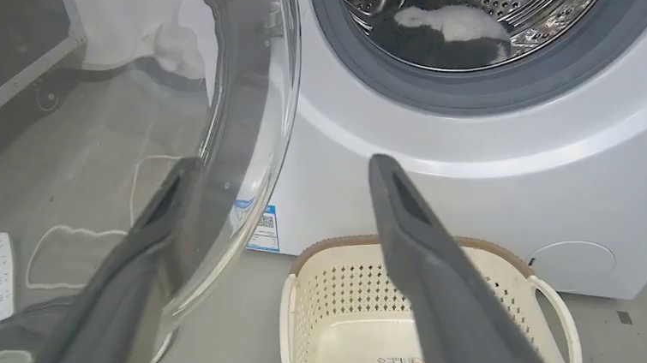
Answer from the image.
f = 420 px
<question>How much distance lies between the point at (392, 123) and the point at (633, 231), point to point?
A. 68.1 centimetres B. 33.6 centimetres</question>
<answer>B</answer>
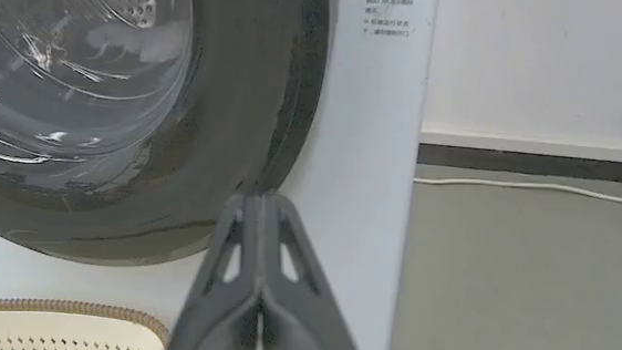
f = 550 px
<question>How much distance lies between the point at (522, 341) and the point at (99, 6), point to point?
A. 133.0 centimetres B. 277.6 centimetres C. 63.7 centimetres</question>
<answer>C</answer>
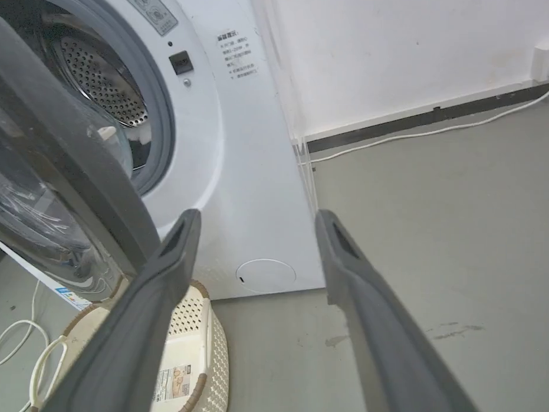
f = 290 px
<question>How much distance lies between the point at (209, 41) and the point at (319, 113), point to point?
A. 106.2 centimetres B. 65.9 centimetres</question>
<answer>B</answer>
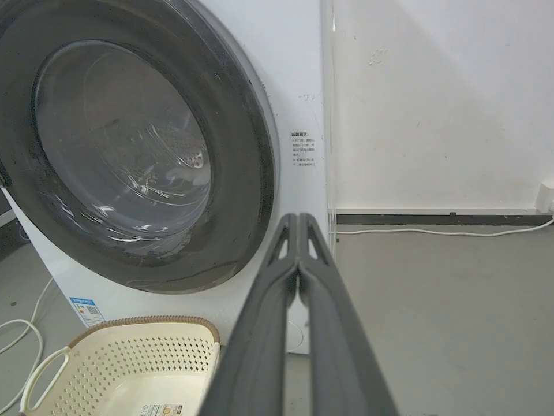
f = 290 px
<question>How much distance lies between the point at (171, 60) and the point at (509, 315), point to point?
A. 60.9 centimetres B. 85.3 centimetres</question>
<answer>B</answer>
